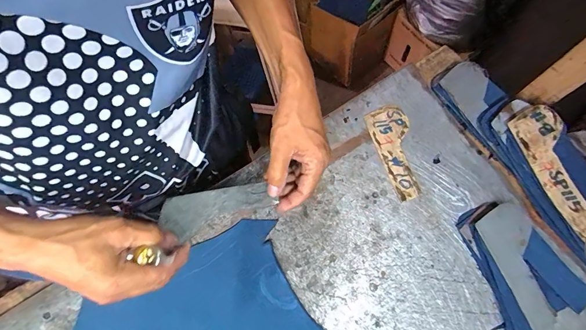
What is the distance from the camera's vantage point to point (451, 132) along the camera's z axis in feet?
1.45

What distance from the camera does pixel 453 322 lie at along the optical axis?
14.84 inches

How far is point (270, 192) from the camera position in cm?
36.2

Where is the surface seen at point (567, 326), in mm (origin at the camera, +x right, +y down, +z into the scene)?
(311, 184, 369)

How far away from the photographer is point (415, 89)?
463 millimetres

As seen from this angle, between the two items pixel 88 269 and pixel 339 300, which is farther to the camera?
pixel 339 300

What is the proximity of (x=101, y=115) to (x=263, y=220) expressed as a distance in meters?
0.22

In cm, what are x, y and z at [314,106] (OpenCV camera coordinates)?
(2.2, -6.2, 34.0)

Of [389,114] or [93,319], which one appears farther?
[389,114]

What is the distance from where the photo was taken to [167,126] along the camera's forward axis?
0.32 m

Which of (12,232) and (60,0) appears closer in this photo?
(60,0)

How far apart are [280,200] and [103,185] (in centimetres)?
17.9

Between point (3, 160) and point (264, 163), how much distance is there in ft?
0.85

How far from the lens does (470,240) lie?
0.40 meters

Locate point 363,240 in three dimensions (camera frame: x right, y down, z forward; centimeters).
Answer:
(8.8, 9.4, 40.6)

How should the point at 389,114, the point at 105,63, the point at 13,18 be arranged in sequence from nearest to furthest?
1. the point at 13,18
2. the point at 105,63
3. the point at 389,114

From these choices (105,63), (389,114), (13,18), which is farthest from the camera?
(389,114)

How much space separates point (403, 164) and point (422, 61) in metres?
0.17

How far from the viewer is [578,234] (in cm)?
38.6

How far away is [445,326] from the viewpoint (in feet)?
1.23

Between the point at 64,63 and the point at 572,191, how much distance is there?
0.52 meters

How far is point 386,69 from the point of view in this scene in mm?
1515

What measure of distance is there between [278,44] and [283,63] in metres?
0.02
